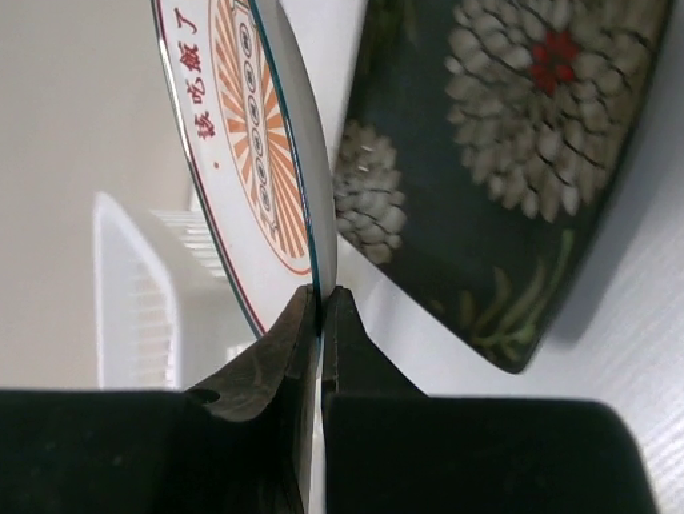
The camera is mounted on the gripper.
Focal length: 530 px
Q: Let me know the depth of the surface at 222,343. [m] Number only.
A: 0.333
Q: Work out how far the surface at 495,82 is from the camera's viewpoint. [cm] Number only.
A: 25.6
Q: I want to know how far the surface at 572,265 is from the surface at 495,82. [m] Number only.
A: 0.099
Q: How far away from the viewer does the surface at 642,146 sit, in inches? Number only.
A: 8.3
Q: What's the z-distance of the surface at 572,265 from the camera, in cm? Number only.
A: 22.2
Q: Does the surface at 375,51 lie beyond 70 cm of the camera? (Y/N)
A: N
